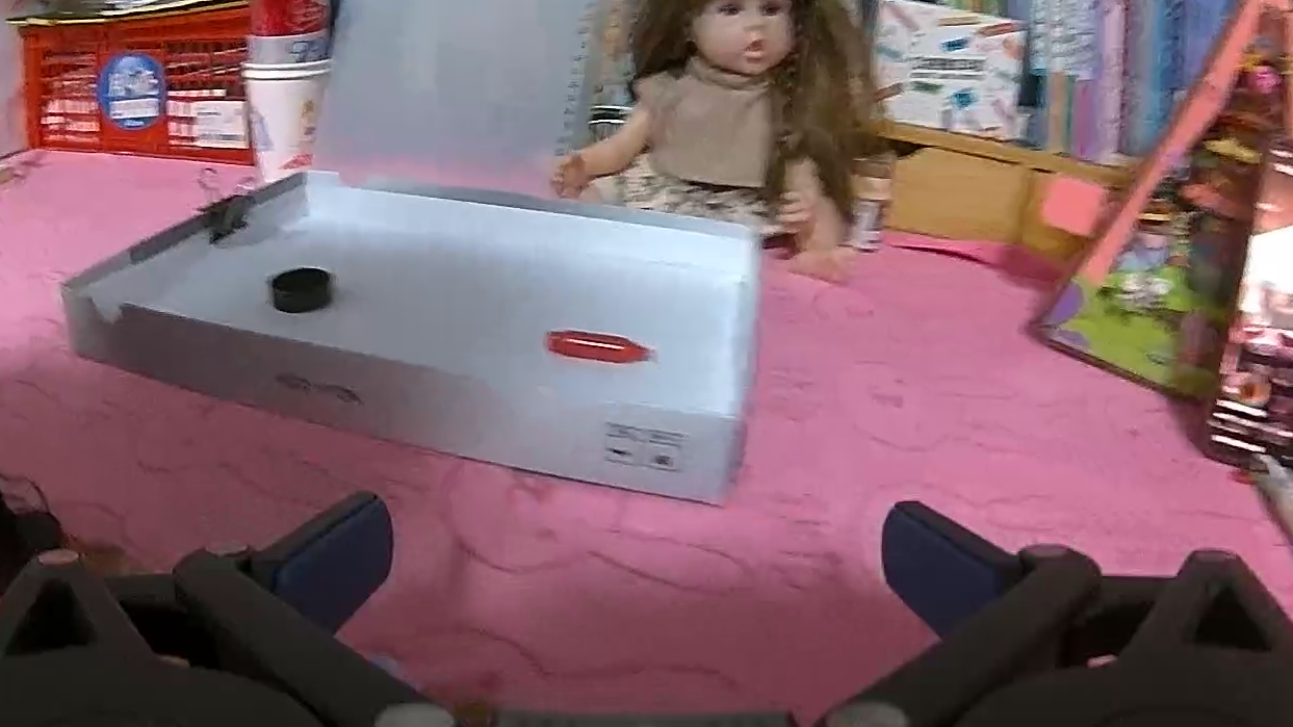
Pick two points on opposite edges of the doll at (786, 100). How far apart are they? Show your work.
Real span ≈ 17.4 cm
Endpoints: (631, 51), (870, 127)
Apparent span = √((870 - 631)² + (127 - 51)²) = 251 px
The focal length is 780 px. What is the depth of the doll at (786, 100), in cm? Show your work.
Distance from the camera = focal length × real span / apparent span = 780 × 17.4 / 251 = 54.1 cm
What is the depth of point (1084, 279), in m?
0.397
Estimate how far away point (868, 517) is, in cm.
26.4
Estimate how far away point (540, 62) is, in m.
0.542
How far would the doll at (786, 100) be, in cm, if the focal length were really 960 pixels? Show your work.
Distance from the camera = focal length × real span / apparent span = 960 × 17.4 / 251 = 66.5 cm
